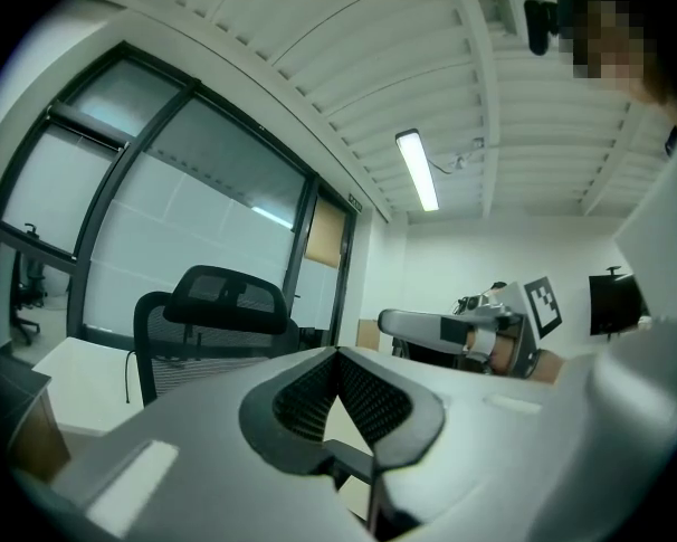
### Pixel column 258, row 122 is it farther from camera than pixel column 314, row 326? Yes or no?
No

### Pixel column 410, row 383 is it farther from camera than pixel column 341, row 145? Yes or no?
No

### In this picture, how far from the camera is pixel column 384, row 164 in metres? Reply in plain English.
1.90 m from the camera.

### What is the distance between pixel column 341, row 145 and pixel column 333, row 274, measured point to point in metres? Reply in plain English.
1.58 m or so.

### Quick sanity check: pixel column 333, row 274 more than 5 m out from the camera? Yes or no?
No

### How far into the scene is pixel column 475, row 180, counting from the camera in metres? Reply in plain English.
Roughly 1.71 m from the viewpoint.

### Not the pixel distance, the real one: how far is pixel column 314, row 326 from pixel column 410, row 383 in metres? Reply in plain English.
Roughly 2.02 m.

